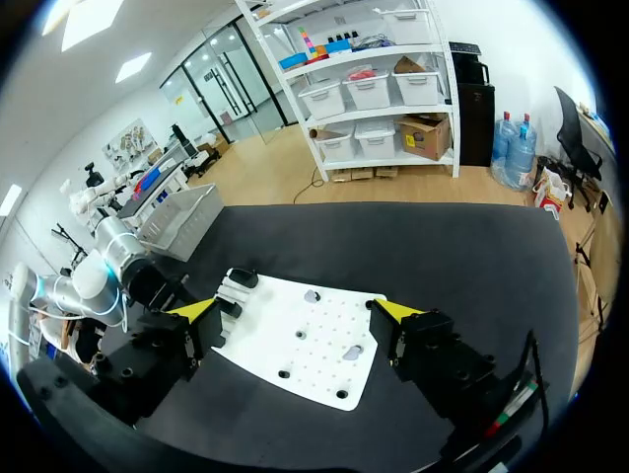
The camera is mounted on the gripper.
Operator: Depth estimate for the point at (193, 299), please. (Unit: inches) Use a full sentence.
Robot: In camera coordinates, the point at (193, 299) has a depth of 12.3 in.
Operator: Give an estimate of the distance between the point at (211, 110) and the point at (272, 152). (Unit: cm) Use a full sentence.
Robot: The estimated distance from the point at (272, 152) to the point at (211, 110) is 223.1 cm.
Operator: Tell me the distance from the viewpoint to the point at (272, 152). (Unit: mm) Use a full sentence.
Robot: Measured from the camera, the point at (272, 152) is 2745 mm away.
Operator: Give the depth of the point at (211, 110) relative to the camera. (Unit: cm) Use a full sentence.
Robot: Looking through the camera, the point at (211, 110) is about 340.0 cm away.
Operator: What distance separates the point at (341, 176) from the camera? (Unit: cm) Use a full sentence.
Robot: The z-distance from the camera to the point at (341, 176) is 177.7 cm.
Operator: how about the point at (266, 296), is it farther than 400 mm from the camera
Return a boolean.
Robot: false
